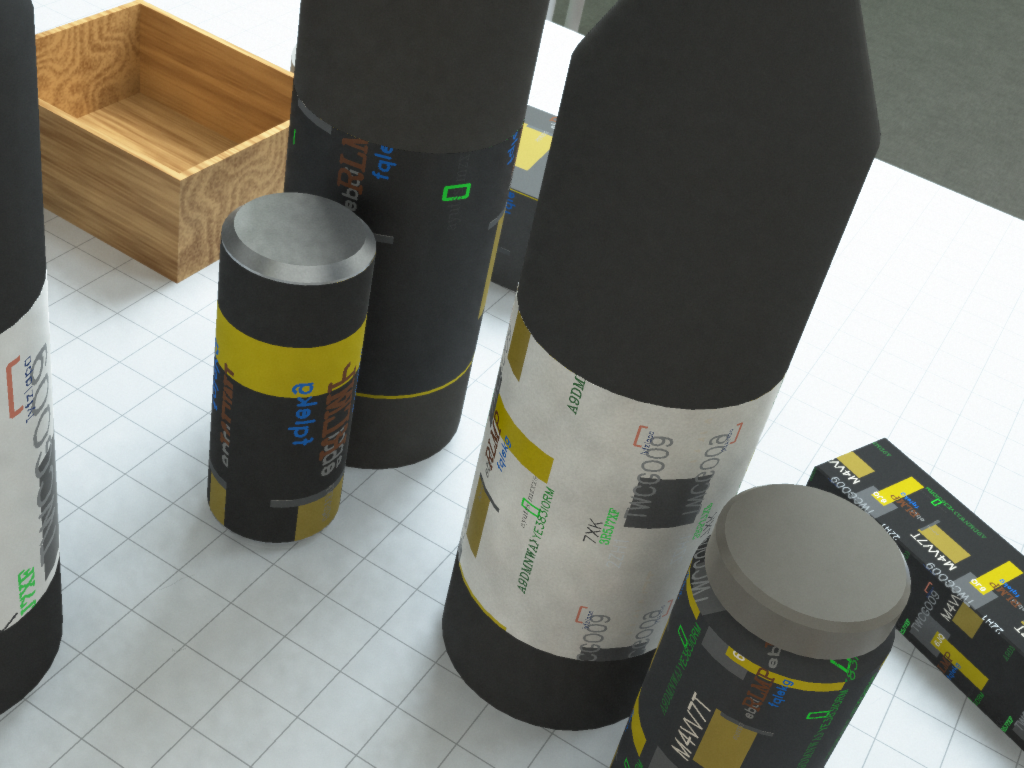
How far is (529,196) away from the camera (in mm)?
643

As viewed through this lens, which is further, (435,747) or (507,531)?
(435,747)

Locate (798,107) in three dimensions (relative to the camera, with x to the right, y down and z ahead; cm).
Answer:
(7.1, -6.9, 32.4)

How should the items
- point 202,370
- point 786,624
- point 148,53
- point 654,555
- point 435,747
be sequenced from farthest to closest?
point 148,53 → point 202,370 → point 435,747 → point 654,555 → point 786,624

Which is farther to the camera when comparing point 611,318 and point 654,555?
point 654,555

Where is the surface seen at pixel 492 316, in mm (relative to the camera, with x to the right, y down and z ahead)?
(-10, -34, 657)

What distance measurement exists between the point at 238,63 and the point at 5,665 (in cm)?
38.9

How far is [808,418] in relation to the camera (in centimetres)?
64.0

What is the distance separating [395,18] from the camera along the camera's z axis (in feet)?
1.41

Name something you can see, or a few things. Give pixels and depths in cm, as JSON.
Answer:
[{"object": "jar", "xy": [770, 636], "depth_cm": 34.4}]

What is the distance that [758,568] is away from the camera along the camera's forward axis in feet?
1.14

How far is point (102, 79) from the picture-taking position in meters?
0.73

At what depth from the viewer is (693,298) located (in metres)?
0.35

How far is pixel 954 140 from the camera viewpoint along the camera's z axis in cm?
293.8

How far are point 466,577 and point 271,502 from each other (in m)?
0.09

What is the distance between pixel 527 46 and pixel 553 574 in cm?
18.3

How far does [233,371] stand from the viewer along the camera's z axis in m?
0.46
